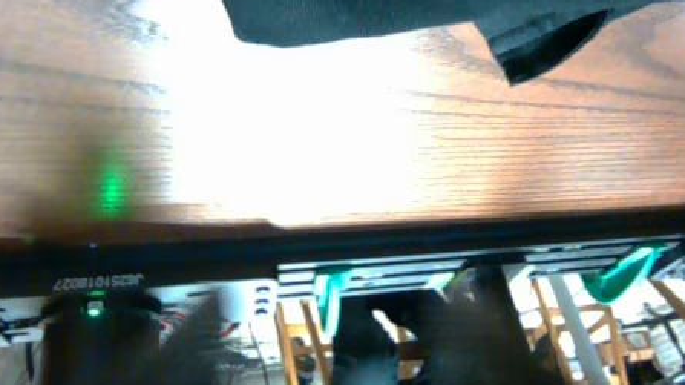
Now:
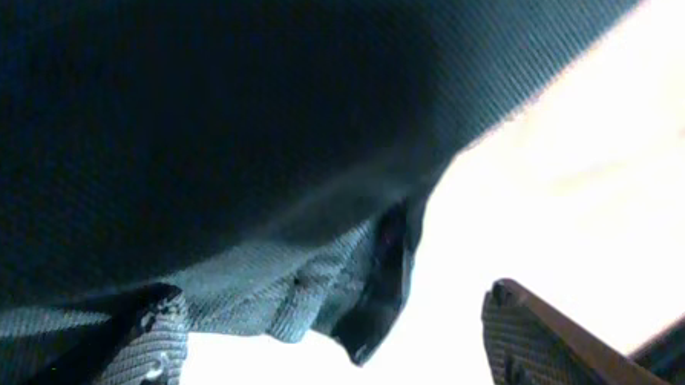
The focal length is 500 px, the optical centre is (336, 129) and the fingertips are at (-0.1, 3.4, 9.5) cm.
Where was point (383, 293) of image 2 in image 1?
[545, 57]
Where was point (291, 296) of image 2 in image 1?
[524, 27]
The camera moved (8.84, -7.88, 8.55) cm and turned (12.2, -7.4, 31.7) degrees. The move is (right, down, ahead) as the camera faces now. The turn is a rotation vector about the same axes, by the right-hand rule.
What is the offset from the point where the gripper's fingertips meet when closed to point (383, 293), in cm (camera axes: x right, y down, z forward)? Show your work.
Match in image 1: (545, 57)
Lens distortion: small
Corrected for the turn = (545, 57) rotated by (-12.2, 7.4, -31.7) degrees = (570, 38)
Parallax in y = 38 − 293 = -255 px
Pixels from centre = 38 − 129 = -91 px
Depth = (focal length × move down − pixels from centre × move ahead) ÷ parallax = (500 × (-7.88) − (-91) × 8.55) ÷ (-255) = (-3940 − (-778.05)) ÷ (-255) = -3161.95 ÷ (-255) = 12.4 cm
Right of the camera = (x − centre x) × depth ÷ focal length = (383 − 336) × 12.4 ÷ 500 = 1.2 cm
Down from the camera = (y − centre y) × depth ÷ focal length = (293 − 129) × 12.4 ÷ 500 = 4.1 cm
Offset = (right, down, depth) − fingertips = (1.2, 4.1, 12.4) − (-0.1, 3.4, 9.5) = (1.3, 0.7, 2.9) cm
If I closed now, would that point be between the fingertips? no
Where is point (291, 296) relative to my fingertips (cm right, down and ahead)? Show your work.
Match in image 1: (524, 27)
Lens distortion: small
Corrected for the turn = (524, 27) rotated by (-12.2, 7.4, -31.7) degrees = (533, 26)
Parallax in y = 26 − 296 = -270 px
Pixels from centre = 26 − 129 = -103 px
Depth = (focal length × move down − pixels from centre × move ahead) ÷ parallax = (500 × (-7.88) − (-103) × 8.55) ÷ (-270) = (-3940 − (-880.65)) ÷ (-270) = -3059.35 ÷ (-270) = 11.3 cm
Right of the camera = (x − centre x) × depth ÷ focal length = (291 − 336) × 11.3 ÷ 500 = -1.0 cm
Down from the camera = (y − centre y) × depth ÷ focal length = (296 − 129) × 11.3 ÷ 500 = 3.8 cm
Offset = (right, down, depth) − fingertips = (-1.0, 3.8, 11.3) − (-0.1, 3.4, 9.5) = (-0.9, 0.4, 1.8) cm
If I closed now, would that point be between the fingertips? maybe
